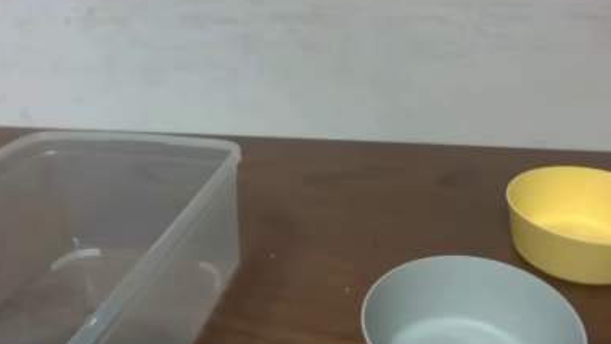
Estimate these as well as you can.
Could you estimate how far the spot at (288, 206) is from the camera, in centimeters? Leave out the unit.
49

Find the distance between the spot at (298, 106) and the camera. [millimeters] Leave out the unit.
599

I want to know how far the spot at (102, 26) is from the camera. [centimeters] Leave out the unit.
62

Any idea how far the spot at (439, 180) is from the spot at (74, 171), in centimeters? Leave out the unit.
33

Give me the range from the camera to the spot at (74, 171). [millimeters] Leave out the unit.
407

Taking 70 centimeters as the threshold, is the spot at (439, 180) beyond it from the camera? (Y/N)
N

